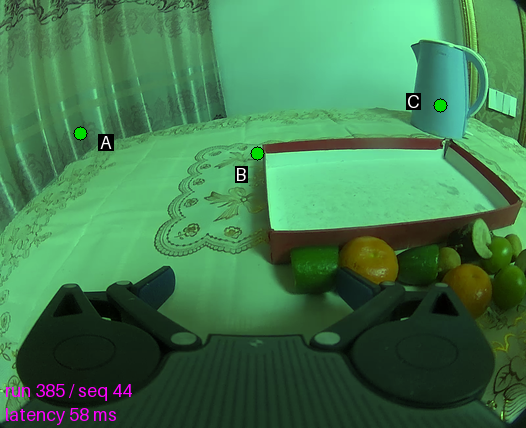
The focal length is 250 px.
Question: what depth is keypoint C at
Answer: 40.3 cm

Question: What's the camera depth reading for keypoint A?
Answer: 67.6 cm

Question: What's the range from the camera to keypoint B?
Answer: 39.3 cm

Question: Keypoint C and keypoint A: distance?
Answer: 107.5 cm

